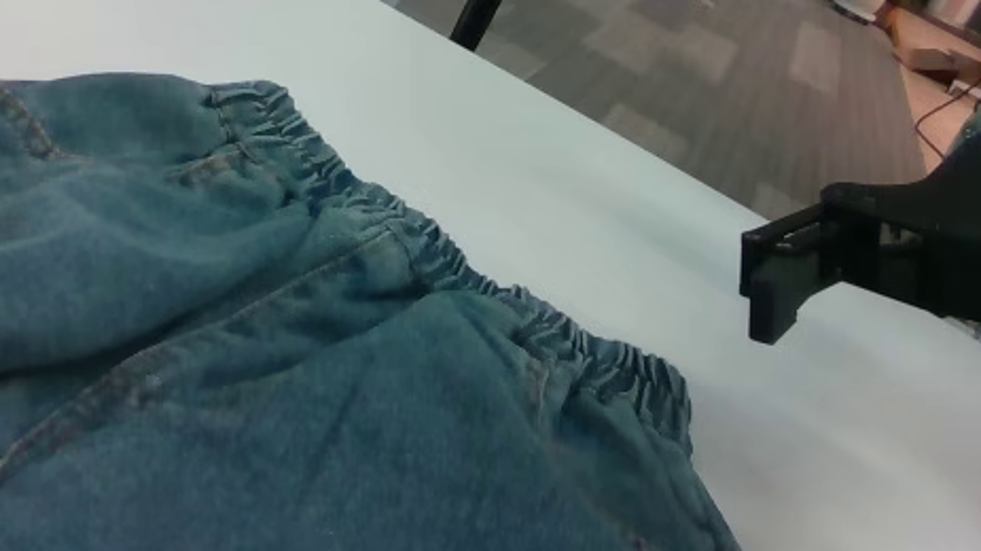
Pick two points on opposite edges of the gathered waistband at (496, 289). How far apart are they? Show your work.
Actual size ≈ 22.2 cm
Opposite edges: (212, 87), (687, 425)
Size in pixels = √((687 - 212)² + (425 - 87)²) = 583 px
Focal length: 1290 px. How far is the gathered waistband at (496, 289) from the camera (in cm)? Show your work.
Distance from the camera = focal length × actual size / size in pixels = 1290 × 22.2 / 583 = 49.1 cm
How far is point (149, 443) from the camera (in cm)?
34.0
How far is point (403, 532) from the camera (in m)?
0.355
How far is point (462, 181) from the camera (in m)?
0.618
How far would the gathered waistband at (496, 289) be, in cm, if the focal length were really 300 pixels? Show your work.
Distance from the camera = focal length × actual size / size in pixels = 300 × 22.2 / 583 = 11.4 cm
